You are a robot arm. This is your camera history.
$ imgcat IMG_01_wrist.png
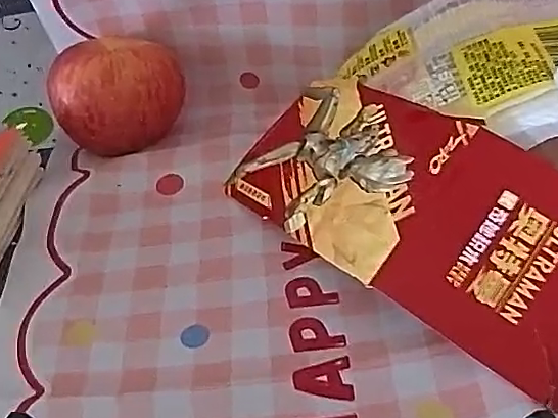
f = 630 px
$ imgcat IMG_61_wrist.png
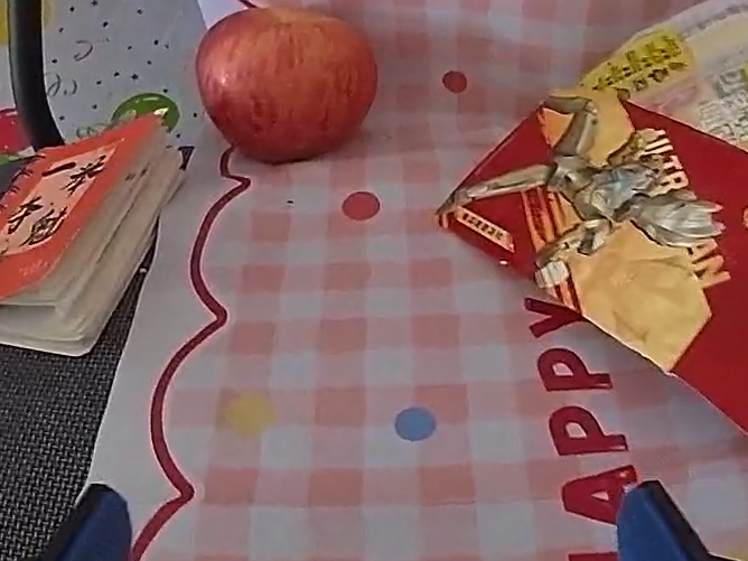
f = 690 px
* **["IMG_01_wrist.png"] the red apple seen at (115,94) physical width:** 7.9 centimetres.
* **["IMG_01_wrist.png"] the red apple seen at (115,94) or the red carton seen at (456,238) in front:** The red carton.
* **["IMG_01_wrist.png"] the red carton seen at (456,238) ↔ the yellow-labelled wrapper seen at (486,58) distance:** 9.7 centimetres.
